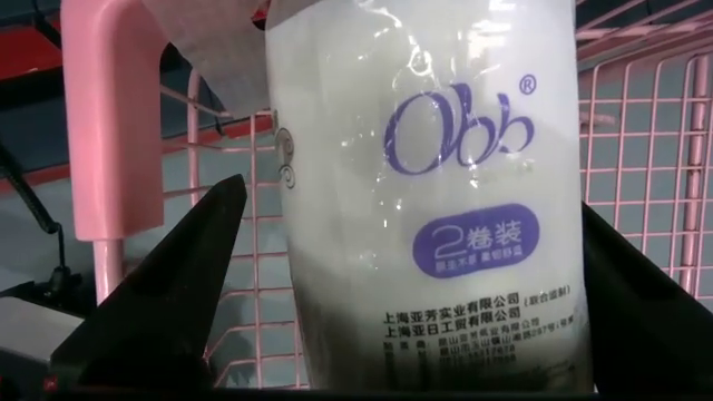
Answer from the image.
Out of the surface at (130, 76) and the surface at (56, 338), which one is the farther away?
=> surface at (56, 338)
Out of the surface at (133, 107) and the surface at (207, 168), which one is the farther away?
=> surface at (207, 168)
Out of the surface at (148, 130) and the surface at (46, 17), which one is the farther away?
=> surface at (46, 17)
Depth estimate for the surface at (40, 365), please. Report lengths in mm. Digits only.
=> 621
